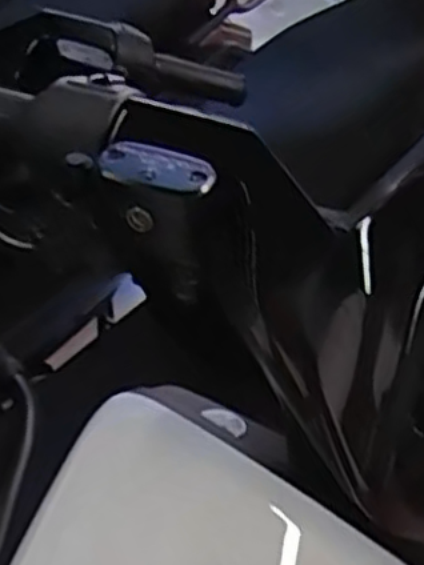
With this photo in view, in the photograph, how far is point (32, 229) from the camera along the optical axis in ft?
1.26

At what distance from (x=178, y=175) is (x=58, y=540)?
0.26 m

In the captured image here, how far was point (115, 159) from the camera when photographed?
371 millimetres

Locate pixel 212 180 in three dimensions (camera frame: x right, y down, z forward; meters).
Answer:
(0.000, -0.046, 0.364)

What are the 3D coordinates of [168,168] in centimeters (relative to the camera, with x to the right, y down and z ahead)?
(-1.9, -5.1, 36.6)

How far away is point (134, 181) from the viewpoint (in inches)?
14.36

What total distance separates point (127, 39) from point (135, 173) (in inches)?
18.18

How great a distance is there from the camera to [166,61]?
0.82 metres

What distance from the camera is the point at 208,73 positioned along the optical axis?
84.6cm

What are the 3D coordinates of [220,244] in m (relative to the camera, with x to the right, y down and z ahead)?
(0.004, -0.018, 0.383)

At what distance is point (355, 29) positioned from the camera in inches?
53.70

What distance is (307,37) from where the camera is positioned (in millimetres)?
1350

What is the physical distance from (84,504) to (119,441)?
0.04 meters

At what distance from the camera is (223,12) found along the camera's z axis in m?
1.60

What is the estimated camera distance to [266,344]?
0.48 meters

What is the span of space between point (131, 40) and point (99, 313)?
0.97 meters

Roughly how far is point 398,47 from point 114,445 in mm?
995

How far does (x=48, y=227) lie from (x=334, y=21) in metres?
1.11
